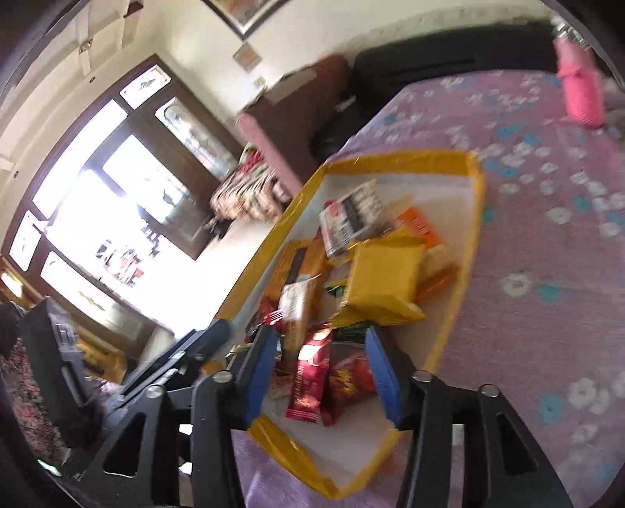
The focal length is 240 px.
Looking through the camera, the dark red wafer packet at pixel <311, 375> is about 0.5 ft away.
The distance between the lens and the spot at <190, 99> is 7.4 ft.
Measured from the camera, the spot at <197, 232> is 9.3 ft away.
